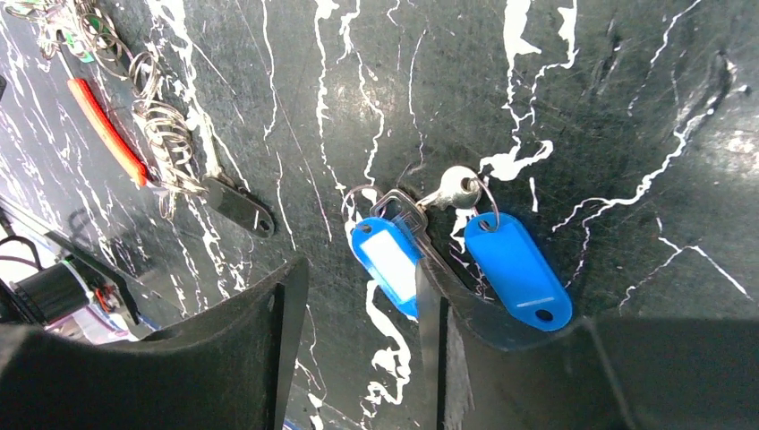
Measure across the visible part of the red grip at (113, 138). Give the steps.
Actual size ≈ 8.0 cm
Endpoints: (72, 79), (145, 185)
Size in pixels = √((145 - 72)² + (185 - 79)²) = 129 px
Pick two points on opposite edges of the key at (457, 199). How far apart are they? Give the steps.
Actual size ≈ 1.2 cm
Endpoints: (440, 184), (467, 208)
Size in pixels = √((467 - 440)² + (208 - 184)²) = 36 px
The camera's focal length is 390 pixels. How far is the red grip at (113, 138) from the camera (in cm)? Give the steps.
Depth = focal length × actual size / size in pixels = 390 × 8.0 / 129 = 24.2 cm
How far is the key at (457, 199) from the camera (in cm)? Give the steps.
Depth = focal length × actual size / size in pixels = 390 × 1.2 / 36 = 13.0 cm
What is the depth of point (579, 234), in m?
0.116
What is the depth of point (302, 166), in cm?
17.1
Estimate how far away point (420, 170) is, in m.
0.138
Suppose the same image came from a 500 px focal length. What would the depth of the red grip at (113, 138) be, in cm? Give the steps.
Depth = focal length × actual size / size in pixels = 500 × 8.0 / 129 = 31.0 cm
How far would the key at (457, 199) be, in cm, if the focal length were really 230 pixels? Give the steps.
Depth = focal length × actual size / size in pixels = 230 × 1.2 / 36 = 7.7 cm
